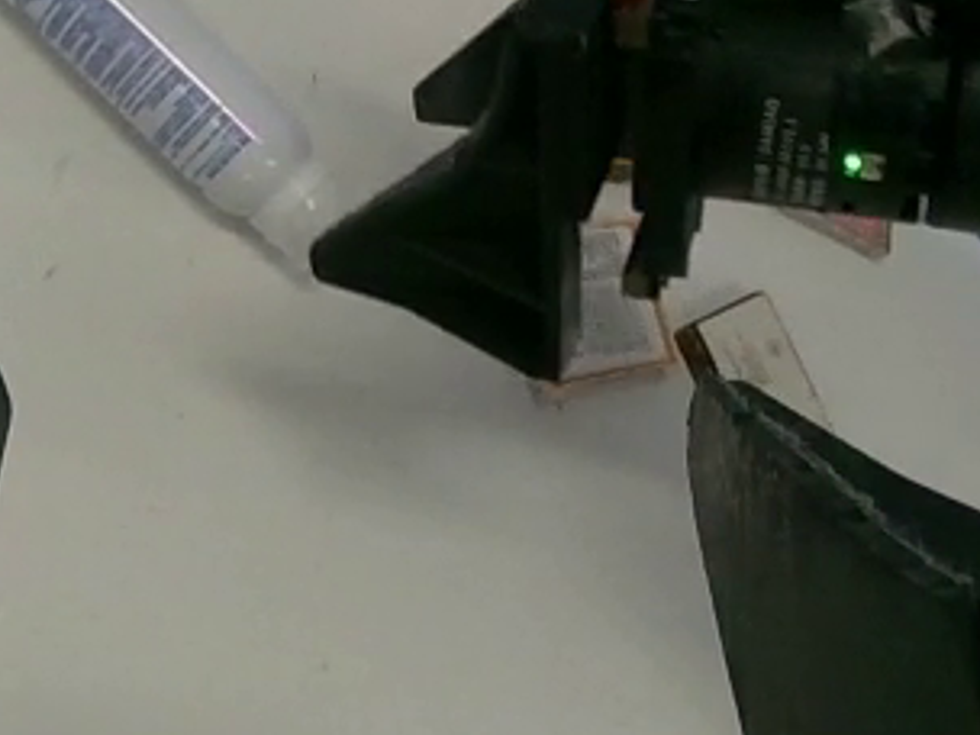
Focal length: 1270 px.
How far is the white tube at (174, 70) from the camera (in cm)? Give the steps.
Real size ≈ 4.3 cm
Endpoints: (126, 120), (212, 33)
Size in the image = √((212 - 126)² + (120 - 33)²) = 122 px
Depth = focal length · real size / size in the image = 1270 · 4.3 / 122 = 44.8 cm
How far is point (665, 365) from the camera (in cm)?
52.8
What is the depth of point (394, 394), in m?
0.477
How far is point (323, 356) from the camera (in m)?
0.468
